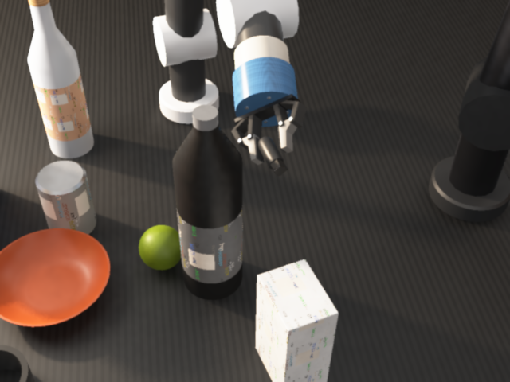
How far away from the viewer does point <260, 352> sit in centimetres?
91.8 centimeters

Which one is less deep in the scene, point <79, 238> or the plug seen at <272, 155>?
The plug seen at <272, 155>

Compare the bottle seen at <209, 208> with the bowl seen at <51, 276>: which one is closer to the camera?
The bottle

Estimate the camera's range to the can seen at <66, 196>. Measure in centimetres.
100.0 centimeters

